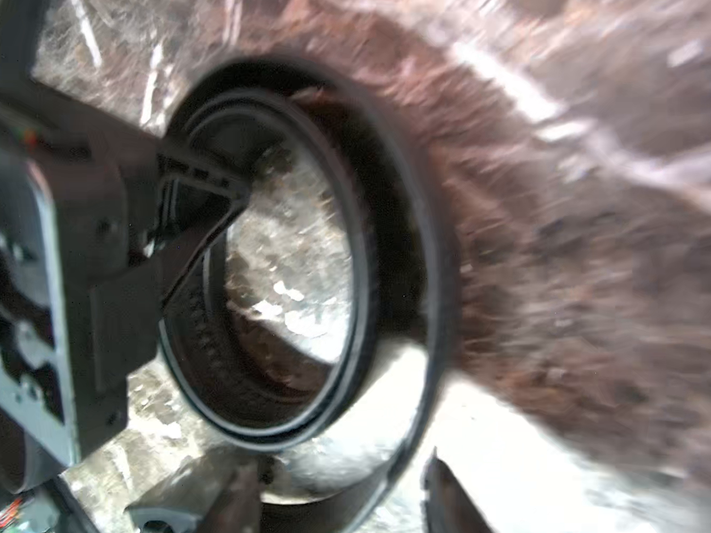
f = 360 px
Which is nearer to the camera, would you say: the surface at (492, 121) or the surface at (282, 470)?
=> The surface at (492, 121).
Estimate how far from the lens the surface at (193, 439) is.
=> 202 mm.
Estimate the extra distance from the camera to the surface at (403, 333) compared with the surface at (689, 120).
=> 41 mm.
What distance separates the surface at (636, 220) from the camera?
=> 99 mm.
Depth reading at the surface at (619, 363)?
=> 103 mm.
